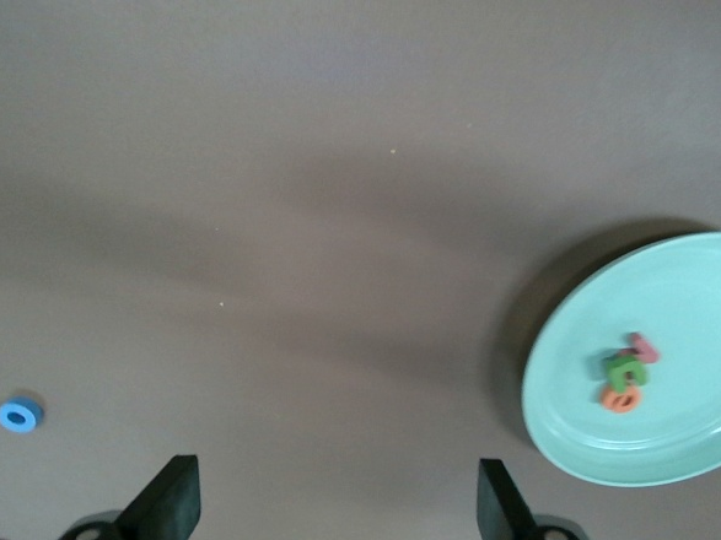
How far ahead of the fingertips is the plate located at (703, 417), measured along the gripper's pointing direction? Approximately 7.0 inches.
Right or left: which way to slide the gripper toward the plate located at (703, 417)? Right.
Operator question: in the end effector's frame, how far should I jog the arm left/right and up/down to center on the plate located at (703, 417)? Right: 10.1 inches, down: 2.0 inches.
